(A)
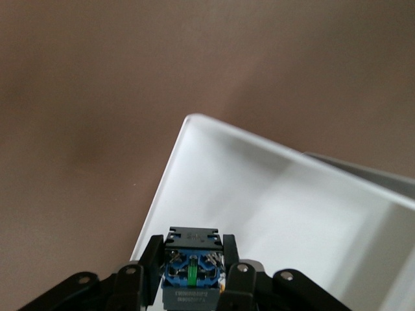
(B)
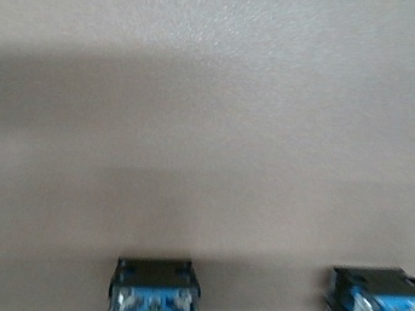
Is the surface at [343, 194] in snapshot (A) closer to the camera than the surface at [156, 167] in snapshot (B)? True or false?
false
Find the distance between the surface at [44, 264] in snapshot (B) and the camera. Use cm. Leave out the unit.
19.1
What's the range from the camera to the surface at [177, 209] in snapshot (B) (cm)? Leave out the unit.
19.3
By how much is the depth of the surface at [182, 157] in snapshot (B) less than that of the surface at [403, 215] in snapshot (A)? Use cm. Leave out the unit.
6.1
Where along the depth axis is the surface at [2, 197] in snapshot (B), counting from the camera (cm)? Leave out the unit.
18.3
